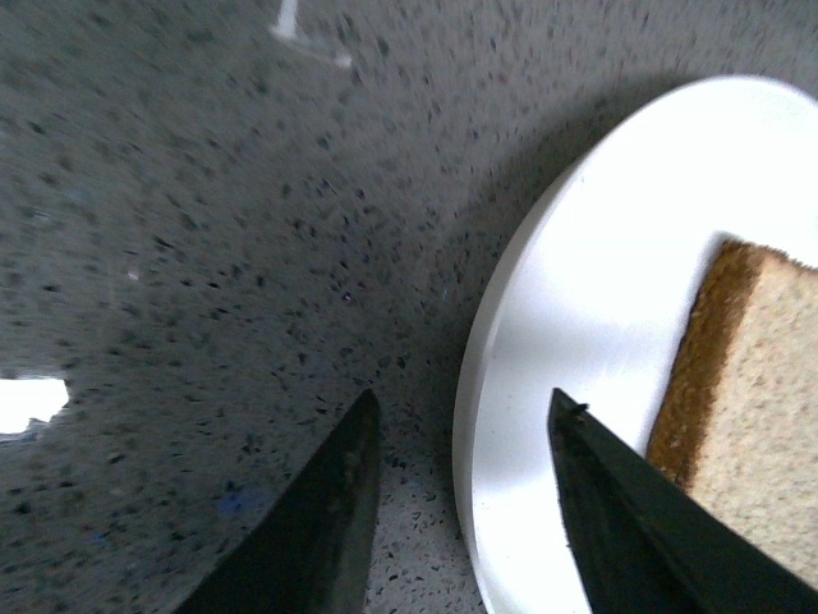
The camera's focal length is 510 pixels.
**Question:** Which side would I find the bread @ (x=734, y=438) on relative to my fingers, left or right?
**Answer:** Right

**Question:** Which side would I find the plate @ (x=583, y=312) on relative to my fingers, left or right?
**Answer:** Right

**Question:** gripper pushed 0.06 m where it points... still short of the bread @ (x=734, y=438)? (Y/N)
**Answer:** N

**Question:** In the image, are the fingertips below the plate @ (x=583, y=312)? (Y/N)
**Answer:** Y

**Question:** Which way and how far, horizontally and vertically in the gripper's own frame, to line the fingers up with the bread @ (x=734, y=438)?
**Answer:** 81 mm to the right and 34 mm down

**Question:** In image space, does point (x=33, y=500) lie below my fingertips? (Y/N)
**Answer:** Y

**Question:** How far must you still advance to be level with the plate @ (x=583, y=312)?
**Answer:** About 37 mm

